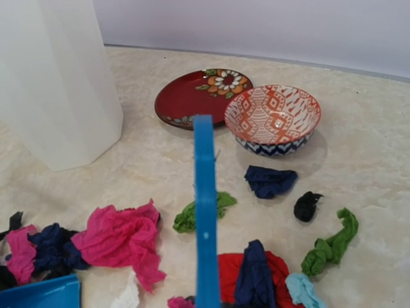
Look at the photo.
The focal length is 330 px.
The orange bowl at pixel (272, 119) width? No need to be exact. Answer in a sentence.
The breadth of the orange bowl at pixel (272, 119) is about 0.11 meters.
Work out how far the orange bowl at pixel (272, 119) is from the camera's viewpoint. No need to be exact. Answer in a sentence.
Measured from the camera, the orange bowl at pixel (272, 119) is 0.45 meters away.
